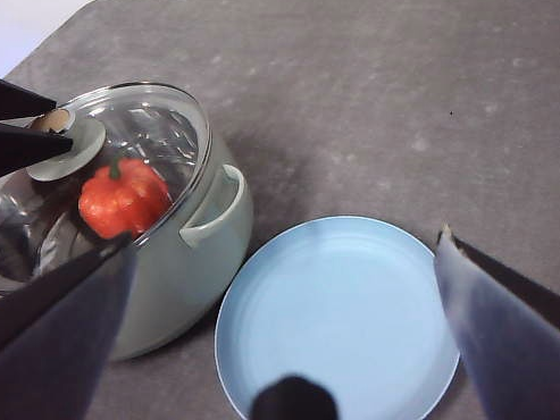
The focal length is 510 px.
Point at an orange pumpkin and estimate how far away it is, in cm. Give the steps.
Position in the image: (126, 198)
Edges: (93, 229), (152, 169)
Span in pixels = √((152 − 93)² + (229 − 169)²) = 84 px
Physical span ≈ 7.5 cm
Depth = focal length × physical span ÷ span in pixels = 510 × 7.5 ÷ 84 = 45.5 cm
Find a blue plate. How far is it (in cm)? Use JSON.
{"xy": [334, 305], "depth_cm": 43.9}
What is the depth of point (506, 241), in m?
0.44
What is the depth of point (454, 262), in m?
0.12
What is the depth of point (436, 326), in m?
0.40
